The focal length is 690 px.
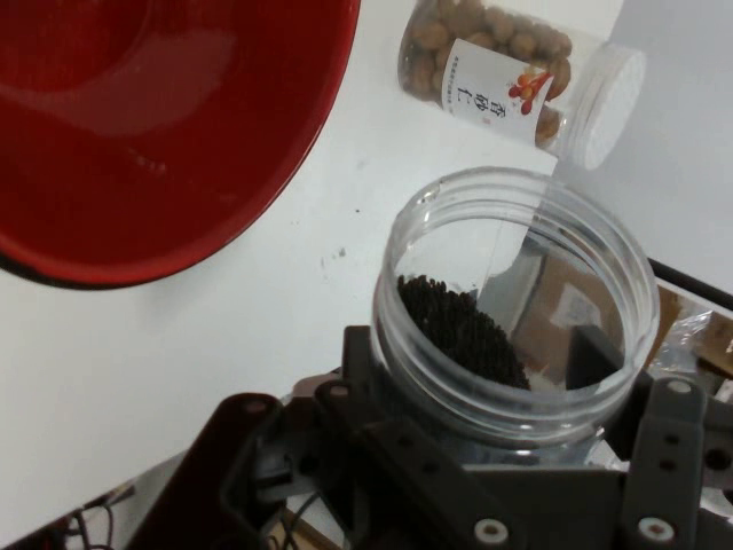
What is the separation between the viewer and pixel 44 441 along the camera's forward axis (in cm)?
30.3

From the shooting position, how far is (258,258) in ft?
1.207

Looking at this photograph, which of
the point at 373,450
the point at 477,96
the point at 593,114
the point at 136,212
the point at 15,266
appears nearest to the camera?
the point at 373,450

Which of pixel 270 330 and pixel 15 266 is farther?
pixel 270 330

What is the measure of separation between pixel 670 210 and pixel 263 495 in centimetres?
106.2

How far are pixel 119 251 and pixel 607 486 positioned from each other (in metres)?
0.157

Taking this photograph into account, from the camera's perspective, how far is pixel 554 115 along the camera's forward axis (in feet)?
1.156

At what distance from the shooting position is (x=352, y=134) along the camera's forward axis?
389mm

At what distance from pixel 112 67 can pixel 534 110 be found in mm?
209

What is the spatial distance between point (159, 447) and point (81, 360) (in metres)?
0.096

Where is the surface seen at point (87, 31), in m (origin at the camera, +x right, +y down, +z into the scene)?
(-0.091, -0.079, 0.227)

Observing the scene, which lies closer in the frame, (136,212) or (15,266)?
(15,266)

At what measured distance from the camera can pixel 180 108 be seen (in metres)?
0.253

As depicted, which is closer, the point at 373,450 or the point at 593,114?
the point at 373,450

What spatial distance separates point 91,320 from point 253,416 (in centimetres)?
18.3

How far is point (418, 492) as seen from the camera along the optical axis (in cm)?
10.1

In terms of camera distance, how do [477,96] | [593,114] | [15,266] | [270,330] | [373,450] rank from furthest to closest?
[270,330] > [477,96] > [593,114] > [15,266] > [373,450]

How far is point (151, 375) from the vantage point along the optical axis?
0.341 meters

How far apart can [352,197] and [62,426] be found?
0.203m

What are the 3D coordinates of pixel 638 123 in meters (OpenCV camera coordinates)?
(0.412, -0.230, 1.063)

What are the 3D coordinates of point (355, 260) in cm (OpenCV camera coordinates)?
(-0.8, -0.9, 46.2)

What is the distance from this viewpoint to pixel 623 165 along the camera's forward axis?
1090 mm

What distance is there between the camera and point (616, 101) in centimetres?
35.4
